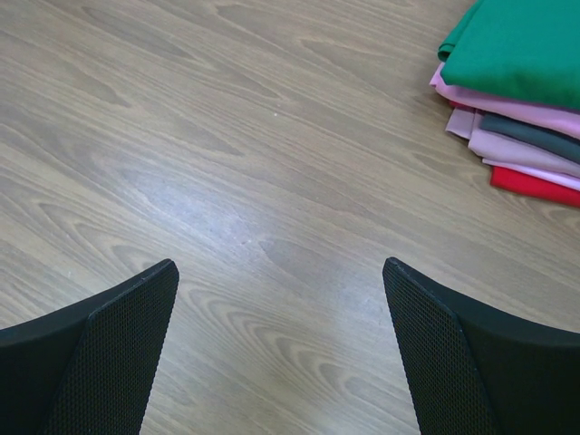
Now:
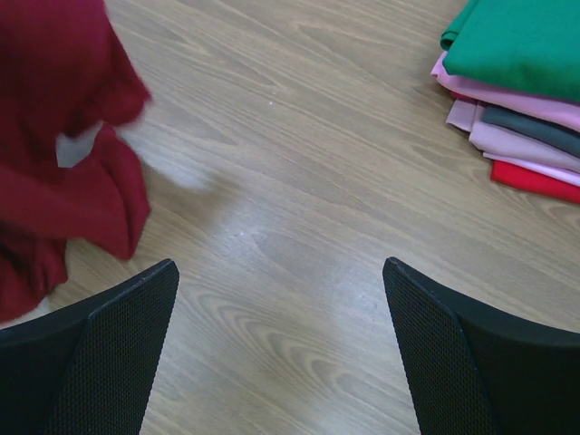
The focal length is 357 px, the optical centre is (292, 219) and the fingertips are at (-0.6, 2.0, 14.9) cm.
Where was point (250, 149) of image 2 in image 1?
[256, 159]
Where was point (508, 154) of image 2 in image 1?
[507, 160]
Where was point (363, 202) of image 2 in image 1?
[367, 209]
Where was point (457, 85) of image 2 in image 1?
[455, 94]
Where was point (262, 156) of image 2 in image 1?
[268, 166]
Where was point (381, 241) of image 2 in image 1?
[385, 246]
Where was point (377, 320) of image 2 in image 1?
[383, 323]
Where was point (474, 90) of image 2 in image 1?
[472, 99]
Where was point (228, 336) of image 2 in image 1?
[238, 341]
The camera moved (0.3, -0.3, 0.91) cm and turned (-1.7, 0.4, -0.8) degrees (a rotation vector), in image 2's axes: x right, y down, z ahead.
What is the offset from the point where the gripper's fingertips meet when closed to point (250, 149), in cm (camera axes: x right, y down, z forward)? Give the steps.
In image 1: (256, 159)
Lens distortion: small
Corrected for the turn = (256, 159) rotated by (1.7, -0.4, 0.8) degrees = (254, 147)
Parallax in x = 254 - 250 = 4 px, too small to triangulate
Depth ≈ 33.3 cm
Right of the camera = (x - centre x) × depth / focal length = (250 - 292) × 33.3 / 357 = -3.9 cm
Down from the camera = (y - centre y) × depth / focal length = (149 - 219) × 33.3 / 357 = -6.5 cm
From the fingertips = (right, down, depth) - fingertips = (-3.9, -6.5, 33.3) - (-0.6, 2.0, 14.9) = (-3.3, -8.5, 18.4) cm
Is that point where the fingertips would close? no
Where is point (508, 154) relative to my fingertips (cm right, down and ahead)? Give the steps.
In image 1: (507, 160)
Lens distortion: small
Corrected for the turn = (507, 160) rotated by (1.7, -0.4, 0.8) degrees = (506, 152)
Parallax in x = 506 - 508 = -2 px, too small to triangulate
Depth ≈ 30.1 cm
Right of the camera ≈ 18.5 cm
Down from the camera ≈ -5.5 cm
From the fingertips = (right, down, depth) - fingertips = (18.5, -5.5, 30.1) - (-0.6, 2.0, 14.9) = (19.1, -7.5, 15.2) cm
Is that point where the fingertips would close? no
